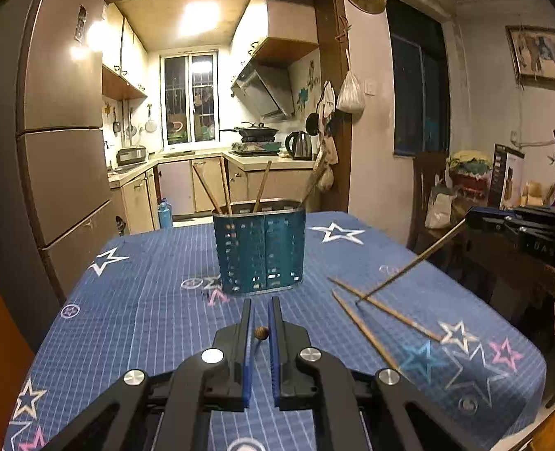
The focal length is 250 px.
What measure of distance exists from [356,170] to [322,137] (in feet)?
0.954

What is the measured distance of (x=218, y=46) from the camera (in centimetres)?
275.7

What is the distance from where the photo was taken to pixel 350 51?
3.962 feet

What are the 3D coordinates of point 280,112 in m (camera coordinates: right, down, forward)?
(0.036, -1.054, 2.179)

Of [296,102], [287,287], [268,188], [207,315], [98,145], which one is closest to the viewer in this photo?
[207,315]

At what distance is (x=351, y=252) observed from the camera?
1.828 ft

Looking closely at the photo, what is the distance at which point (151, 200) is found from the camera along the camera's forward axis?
2196 mm

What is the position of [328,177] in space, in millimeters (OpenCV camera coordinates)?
(315, -295, 1516)

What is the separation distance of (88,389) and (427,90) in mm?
2397

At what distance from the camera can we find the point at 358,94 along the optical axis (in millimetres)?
1268

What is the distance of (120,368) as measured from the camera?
241mm

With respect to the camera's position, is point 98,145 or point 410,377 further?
point 98,145

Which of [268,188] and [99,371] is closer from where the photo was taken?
[99,371]

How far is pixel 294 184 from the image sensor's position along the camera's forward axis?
169.7 cm

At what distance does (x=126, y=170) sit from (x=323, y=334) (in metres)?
2.227

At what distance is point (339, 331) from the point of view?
1.068 ft

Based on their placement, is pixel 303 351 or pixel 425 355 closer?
pixel 303 351

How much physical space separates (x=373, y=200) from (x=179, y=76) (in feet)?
9.914

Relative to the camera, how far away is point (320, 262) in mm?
517

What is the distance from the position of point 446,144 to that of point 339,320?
2233mm

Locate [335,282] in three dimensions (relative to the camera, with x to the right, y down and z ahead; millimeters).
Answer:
(105, 102, 441)

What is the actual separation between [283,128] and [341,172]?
113.1 centimetres

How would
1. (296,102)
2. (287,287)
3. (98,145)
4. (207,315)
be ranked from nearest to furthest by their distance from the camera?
(207,315) → (287,287) → (98,145) → (296,102)
